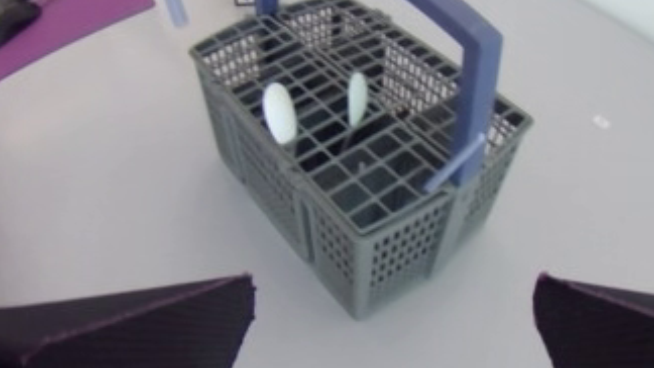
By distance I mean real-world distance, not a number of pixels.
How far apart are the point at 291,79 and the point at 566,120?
31.6 cm

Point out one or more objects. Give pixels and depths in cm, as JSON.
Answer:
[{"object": "basket", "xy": [360, 162], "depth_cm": 26.6}]

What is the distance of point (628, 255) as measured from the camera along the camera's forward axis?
0.34 m

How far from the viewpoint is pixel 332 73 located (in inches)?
12.23

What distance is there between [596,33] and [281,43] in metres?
0.50

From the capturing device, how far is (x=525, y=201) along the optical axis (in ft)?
1.25

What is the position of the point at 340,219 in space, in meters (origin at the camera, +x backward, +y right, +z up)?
(-0.235, 0.007, -0.018)

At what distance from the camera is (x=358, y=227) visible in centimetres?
22.6

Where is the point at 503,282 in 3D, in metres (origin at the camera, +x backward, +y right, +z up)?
(-0.333, 0.135, -0.078)

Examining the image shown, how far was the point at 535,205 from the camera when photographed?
0.38m

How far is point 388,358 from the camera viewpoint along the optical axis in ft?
0.99

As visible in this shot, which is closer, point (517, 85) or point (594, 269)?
point (594, 269)

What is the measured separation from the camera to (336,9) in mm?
367

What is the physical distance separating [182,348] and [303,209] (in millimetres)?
210

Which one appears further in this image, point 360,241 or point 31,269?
point 31,269

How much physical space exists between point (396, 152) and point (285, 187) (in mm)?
76

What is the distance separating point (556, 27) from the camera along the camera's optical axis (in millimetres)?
574

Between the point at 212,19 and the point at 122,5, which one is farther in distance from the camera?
the point at 122,5
